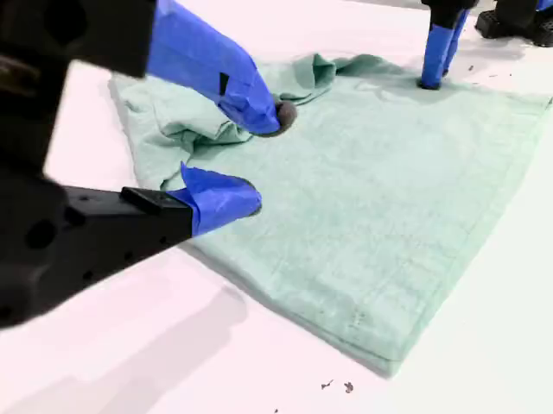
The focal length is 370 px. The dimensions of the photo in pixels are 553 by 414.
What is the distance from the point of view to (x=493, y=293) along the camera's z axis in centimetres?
18.1

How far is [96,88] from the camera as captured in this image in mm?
372

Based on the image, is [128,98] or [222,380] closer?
[222,380]

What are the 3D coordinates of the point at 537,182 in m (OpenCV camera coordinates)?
(0.162, -0.013, 0.255)

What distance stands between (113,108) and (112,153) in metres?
0.084

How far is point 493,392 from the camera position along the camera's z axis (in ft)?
0.485

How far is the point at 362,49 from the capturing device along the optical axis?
45.1cm

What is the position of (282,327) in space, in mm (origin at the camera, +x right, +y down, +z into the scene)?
(-6, 65, 172)

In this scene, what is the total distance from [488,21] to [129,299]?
21.30 inches

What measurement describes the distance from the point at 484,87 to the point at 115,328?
35.9cm

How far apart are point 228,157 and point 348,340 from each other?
16.4 cm

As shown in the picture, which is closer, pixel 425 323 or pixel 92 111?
pixel 425 323

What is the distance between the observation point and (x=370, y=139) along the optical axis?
0.290 m

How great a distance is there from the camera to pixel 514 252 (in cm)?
20.2

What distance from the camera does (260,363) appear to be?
15.9 cm

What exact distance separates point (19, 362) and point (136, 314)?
0.048 metres

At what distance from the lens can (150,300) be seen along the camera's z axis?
181mm

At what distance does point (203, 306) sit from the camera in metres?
0.179

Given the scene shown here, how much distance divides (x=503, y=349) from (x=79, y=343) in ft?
0.592

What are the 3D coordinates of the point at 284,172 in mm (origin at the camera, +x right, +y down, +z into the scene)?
(-8, -20, 252)

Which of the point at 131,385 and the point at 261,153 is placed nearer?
the point at 131,385
